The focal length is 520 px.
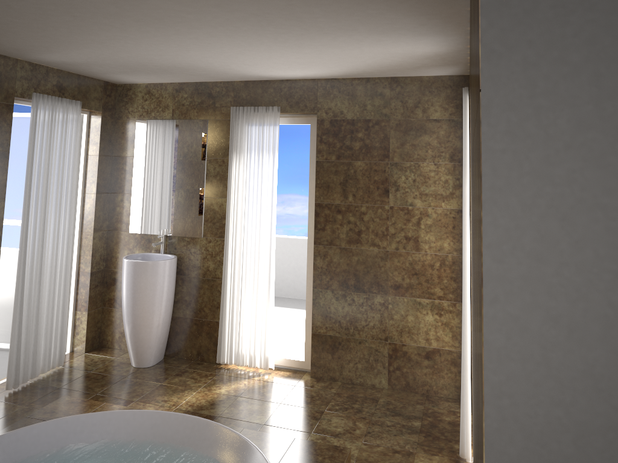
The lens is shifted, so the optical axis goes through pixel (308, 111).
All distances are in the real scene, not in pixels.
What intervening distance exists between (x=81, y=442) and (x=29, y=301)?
1388 mm

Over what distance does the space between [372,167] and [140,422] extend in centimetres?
241

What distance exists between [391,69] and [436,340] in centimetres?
214

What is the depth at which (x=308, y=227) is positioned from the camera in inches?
179

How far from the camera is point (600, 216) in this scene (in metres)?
0.45

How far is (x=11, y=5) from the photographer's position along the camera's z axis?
2.67 m

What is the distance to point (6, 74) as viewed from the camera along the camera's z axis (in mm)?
3932

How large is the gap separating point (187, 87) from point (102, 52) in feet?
4.19

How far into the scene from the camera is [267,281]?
4448 millimetres

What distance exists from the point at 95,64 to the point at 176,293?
2.17m

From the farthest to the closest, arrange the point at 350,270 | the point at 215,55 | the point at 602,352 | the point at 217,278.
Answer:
the point at 217,278 → the point at 350,270 → the point at 215,55 → the point at 602,352

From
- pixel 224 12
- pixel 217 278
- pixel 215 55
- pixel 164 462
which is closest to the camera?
pixel 224 12

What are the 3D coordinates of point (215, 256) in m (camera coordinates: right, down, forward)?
(-0.84, 1.30, 4.66)

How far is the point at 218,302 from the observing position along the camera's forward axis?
4603 mm

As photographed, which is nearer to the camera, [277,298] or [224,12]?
[224,12]

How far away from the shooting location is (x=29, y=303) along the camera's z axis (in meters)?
4.05

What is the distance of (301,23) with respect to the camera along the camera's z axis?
2.85 metres

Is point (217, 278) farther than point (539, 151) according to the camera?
Yes

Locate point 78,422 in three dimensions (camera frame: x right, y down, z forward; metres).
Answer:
(-1.36, 1.84, 3.09)

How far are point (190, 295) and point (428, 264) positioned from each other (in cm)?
214

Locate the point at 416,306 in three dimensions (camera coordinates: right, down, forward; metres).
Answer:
(0.85, 1.54, 4.12)

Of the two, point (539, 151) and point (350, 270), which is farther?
point (350, 270)

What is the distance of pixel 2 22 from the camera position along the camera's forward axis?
3.00 meters
